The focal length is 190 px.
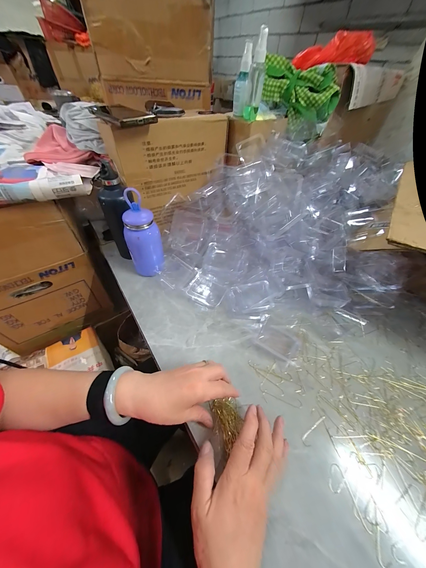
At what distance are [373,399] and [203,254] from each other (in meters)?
0.417

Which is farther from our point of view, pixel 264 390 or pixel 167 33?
pixel 167 33

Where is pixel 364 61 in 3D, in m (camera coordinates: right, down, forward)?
(0.412, -0.606, 0.520)

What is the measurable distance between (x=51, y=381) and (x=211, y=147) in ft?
1.896

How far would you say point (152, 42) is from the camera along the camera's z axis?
50.0 cm

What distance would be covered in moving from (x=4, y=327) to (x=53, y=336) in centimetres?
13.3

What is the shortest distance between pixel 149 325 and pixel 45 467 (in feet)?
0.746

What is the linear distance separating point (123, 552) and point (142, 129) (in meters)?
0.647

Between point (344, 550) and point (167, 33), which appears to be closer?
point (344, 550)

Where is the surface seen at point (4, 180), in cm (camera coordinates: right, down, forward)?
(-40.3, -19.9, 36.9)

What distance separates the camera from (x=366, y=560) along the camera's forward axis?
214 mm

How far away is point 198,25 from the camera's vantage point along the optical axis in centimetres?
49.6

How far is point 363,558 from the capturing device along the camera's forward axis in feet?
0.705

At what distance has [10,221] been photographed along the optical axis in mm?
405

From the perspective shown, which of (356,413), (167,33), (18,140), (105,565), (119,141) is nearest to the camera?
(105,565)

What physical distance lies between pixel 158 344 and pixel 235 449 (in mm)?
206

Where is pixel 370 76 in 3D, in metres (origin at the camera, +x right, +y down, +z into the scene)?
(0.427, -0.564, 0.518)

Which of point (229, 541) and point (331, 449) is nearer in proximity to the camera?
point (229, 541)

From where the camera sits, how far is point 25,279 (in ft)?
1.607

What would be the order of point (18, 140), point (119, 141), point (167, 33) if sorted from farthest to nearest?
point (18, 140), point (167, 33), point (119, 141)

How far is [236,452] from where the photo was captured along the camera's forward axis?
22.2 cm

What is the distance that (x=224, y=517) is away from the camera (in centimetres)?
19.0

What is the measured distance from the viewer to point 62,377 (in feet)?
0.835
